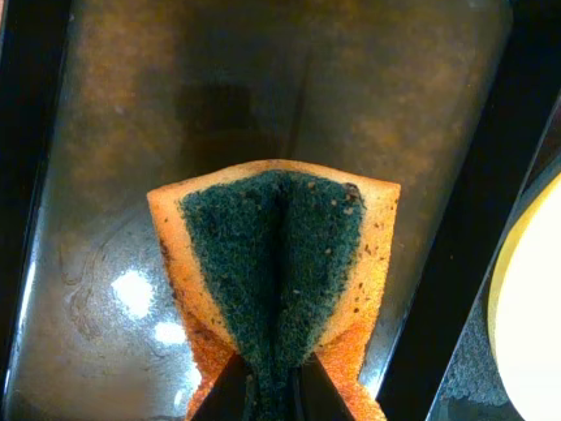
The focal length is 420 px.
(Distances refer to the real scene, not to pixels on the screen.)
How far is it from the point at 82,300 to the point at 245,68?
0.122 metres

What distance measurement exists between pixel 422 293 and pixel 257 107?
115mm

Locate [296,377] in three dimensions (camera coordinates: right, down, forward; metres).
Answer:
(0.003, 0.030, 0.075)

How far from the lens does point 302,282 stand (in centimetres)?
7.7

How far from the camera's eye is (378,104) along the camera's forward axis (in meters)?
0.184

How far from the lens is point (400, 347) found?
20.8 centimetres

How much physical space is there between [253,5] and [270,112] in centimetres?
4.2

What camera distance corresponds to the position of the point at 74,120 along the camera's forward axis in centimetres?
16.6

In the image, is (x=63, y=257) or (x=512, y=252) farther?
(x=512, y=252)

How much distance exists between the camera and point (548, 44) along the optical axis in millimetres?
164

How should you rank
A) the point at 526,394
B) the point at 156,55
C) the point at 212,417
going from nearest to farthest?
the point at 212,417 → the point at 156,55 → the point at 526,394

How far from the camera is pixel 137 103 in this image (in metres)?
0.168

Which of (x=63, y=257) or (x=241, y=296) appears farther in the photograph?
(x=63, y=257)

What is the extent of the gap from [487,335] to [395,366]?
5.6 centimetres

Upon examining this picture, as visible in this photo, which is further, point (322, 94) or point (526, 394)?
point (526, 394)

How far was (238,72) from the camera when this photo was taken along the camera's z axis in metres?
0.172

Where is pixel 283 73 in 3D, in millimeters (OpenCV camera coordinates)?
(1, -56, 175)

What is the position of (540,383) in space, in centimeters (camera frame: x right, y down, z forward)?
(13.8, 9.2, 22.4)

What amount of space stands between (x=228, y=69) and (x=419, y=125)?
0.087 m

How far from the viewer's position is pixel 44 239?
0.572ft

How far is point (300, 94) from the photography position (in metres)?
0.178

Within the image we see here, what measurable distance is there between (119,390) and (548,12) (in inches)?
9.55

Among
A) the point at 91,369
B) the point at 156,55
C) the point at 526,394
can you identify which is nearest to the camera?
the point at 156,55
